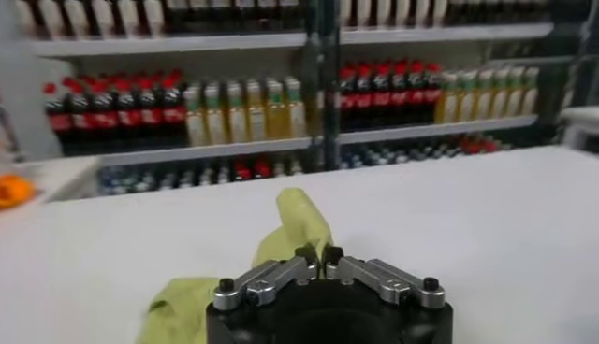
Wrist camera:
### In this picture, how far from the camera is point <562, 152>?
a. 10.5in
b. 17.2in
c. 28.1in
c. 28.1in

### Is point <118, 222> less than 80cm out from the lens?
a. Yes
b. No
a. Yes

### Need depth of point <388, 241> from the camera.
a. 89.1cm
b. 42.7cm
b. 42.7cm

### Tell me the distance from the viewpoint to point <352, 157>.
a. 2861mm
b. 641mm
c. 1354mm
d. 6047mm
c. 1354mm

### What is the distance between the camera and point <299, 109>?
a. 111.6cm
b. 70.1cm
a. 111.6cm

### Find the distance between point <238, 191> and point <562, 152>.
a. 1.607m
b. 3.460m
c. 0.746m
c. 0.746m

